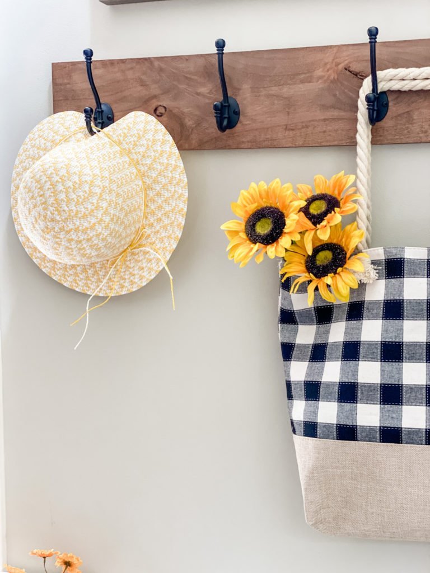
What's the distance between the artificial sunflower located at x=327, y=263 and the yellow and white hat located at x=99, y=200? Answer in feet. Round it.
about 1 foot
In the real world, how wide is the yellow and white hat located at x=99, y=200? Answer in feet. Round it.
about 1 foot
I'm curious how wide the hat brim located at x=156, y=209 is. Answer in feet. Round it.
about 1 foot
